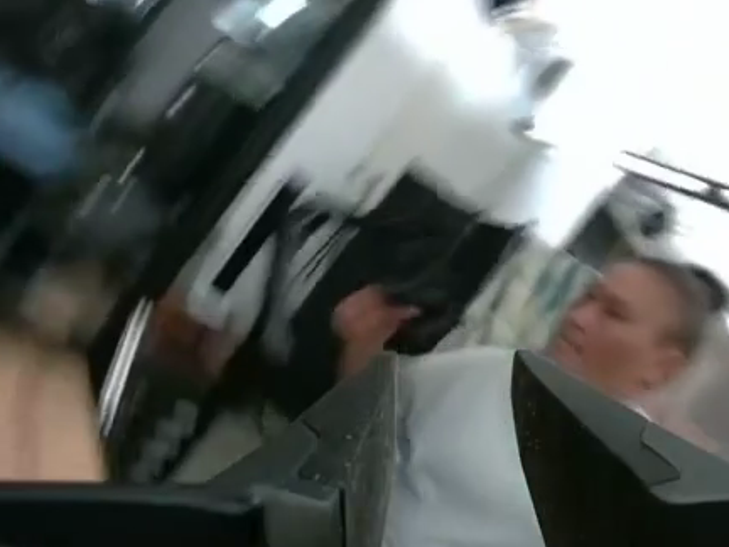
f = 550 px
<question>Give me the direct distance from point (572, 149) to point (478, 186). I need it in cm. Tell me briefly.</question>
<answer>The actual distance between point (572, 149) and point (478, 186) is close to 65.1 cm.</answer>
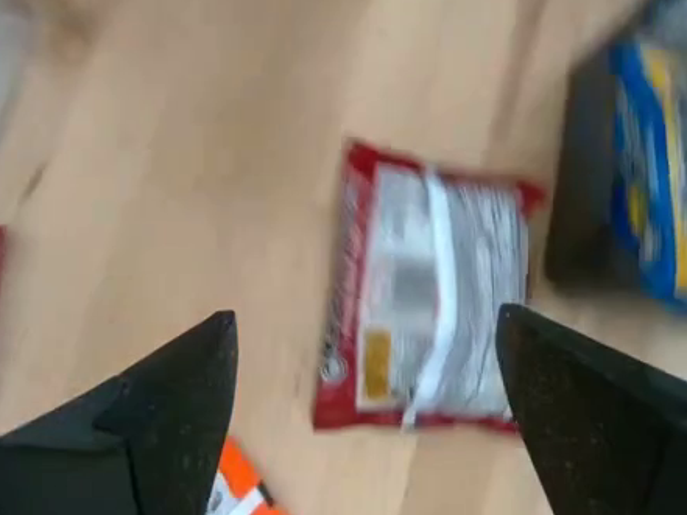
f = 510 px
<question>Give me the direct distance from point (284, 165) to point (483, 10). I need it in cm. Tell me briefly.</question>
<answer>The actual distance between point (284, 165) and point (483, 10) is close to 17.5 cm.</answer>
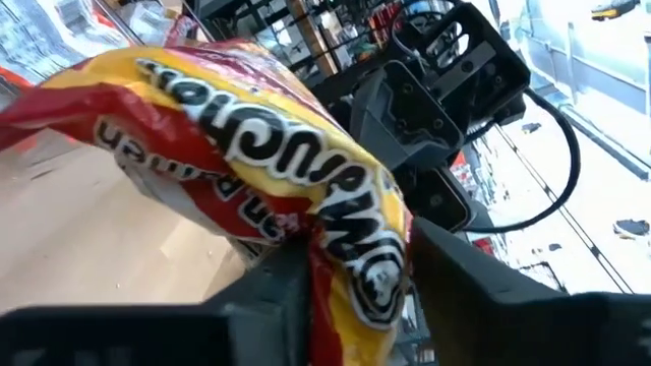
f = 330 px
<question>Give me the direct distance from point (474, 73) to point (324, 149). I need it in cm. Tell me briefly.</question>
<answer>The actual distance between point (474, 73) and point (324, 149) is close to 13.3 cm.</answer>
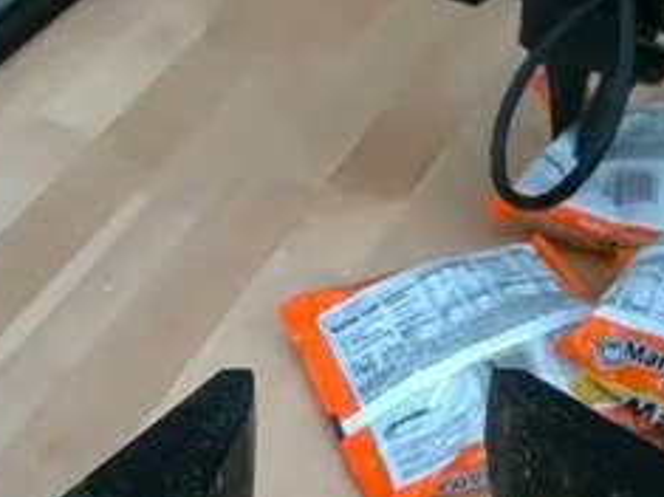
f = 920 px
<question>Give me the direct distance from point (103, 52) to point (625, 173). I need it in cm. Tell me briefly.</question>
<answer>The actual distance between point (103, 52) and point (625, 173) is close to 34.5 cm.</answer>
